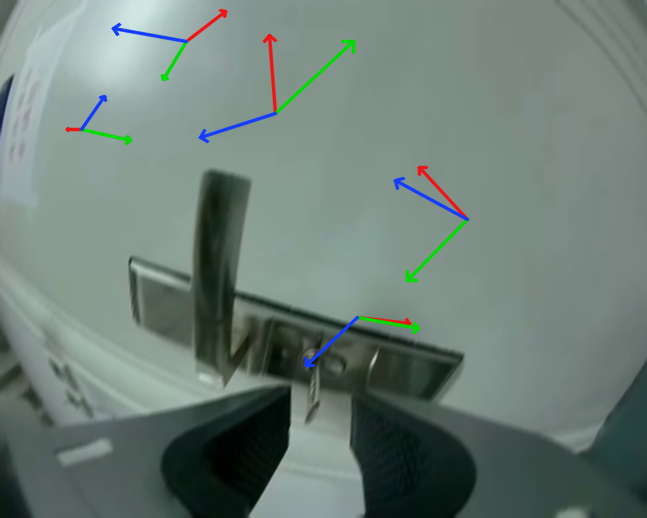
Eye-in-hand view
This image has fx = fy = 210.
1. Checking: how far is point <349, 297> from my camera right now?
It's about 0.155 m away.
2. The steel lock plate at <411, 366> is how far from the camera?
Roughly 0.158 m.
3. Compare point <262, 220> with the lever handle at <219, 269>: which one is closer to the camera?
The lever handle at <219, 269> is closest.
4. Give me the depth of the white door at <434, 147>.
Around 0.128 m.
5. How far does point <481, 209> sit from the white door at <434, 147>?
0.055 m
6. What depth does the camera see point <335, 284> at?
About 0.154 m from the camera.
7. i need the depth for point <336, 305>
Close to 0.158 m.
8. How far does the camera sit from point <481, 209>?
About 0.134 m.
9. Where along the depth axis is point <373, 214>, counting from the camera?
Roughly 0.141 m from the viewpoint.
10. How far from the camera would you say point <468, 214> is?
Looks like 0.136 m.
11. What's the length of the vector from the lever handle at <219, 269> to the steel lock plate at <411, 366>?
Just about 0.164 m.
